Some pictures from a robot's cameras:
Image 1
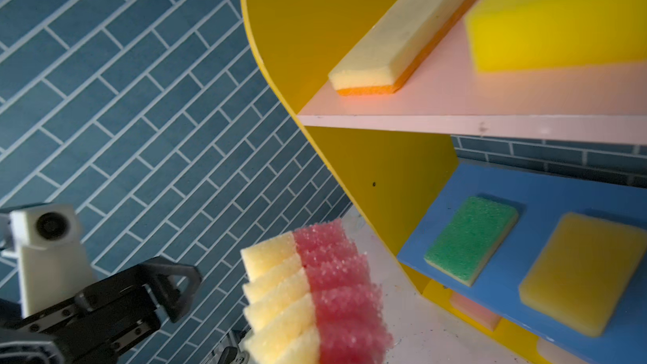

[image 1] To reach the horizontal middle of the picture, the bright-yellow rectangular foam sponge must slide left.
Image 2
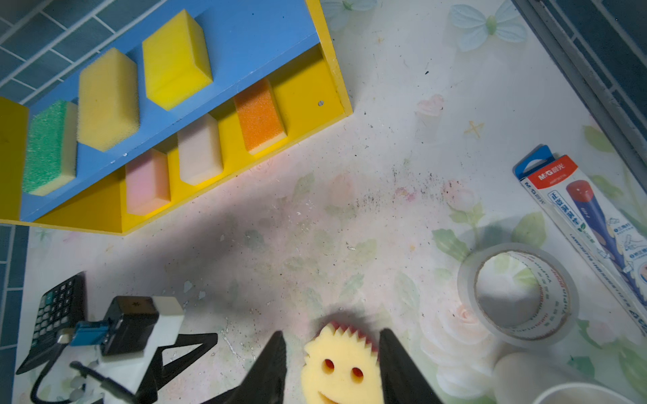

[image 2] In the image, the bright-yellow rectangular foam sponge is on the left.
